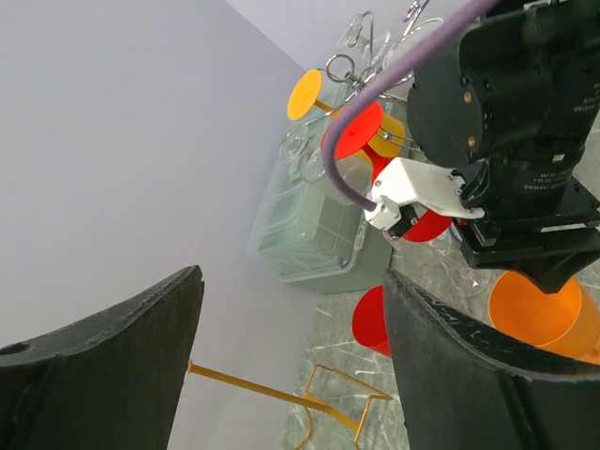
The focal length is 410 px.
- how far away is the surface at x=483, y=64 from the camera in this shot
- 19.4 cm
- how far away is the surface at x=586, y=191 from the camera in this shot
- 28.2 cm
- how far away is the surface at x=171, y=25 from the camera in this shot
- 80.9 cm
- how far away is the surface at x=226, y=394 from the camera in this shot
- 73.6 cm
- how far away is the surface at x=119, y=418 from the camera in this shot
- 8.5 cm
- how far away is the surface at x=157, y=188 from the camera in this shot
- 73.3 cm
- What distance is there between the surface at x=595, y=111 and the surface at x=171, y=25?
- 79.4 cm
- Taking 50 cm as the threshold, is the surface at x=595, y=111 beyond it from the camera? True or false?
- false
